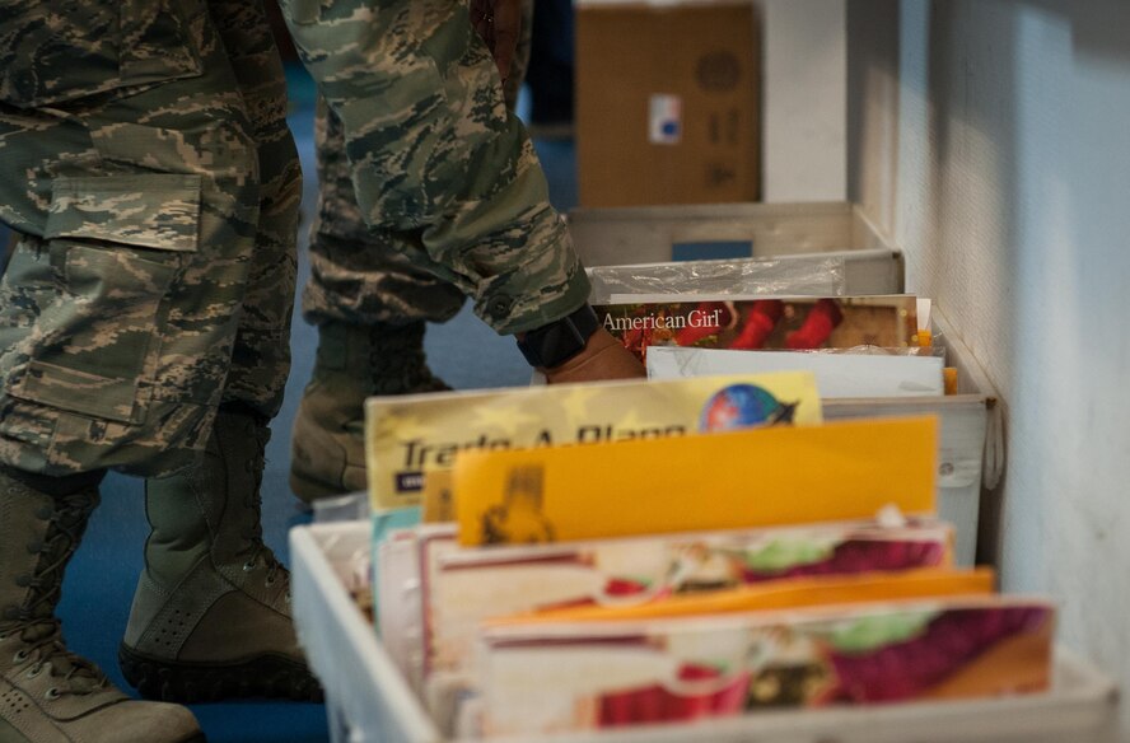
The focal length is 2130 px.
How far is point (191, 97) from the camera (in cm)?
157.2
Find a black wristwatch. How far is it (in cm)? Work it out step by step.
Position in the image: (559, 339)
Endpoints: (526, 359), (596, 317)
Span in the image = √((596 - 526)² + (359 - 317)²) = 82 px
True span ≈ 5.9 cm
Depth = focal length × true span / span in the image = 2130 × 5.9 / 82 = 153.3 cm
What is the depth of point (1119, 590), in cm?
128.6
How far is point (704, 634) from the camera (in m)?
1.082
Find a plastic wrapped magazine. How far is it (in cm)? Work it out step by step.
Position in the image: (718, 279)
Endpoints: (593, 284), (843, 274)
Span in the image = √((843 - 593)² + (284 - 274)²) = 250 px
True span ≈ 21.9 cm
Depth = focal length × true span / span in the image = 2130 × 21.9 / 250 = 186.6 cm
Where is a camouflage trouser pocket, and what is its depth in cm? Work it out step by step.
Position in the image: (108, 291)
Endpoints: (75, 411), (141, 177)
Span in the image = √((141 - 75)² + (411 - 177)²) = 243 px
True span ≈ 17.6 cm
Depth = focal length × true span / span in the image = 2130 × 17.6 / 243 = 154.3 cm
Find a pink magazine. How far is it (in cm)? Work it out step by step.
Position in the image: (757, 663)
Endpoints: (482, 683), (1047, 638)
Span in the image = √((1047 - 482)² + (683 - 638)²) = 567 px
True span ≈ 28.8 cm
Depth = focal length × true span / span in the image = 2130 × 28.8 / 567 = 108.2 cm
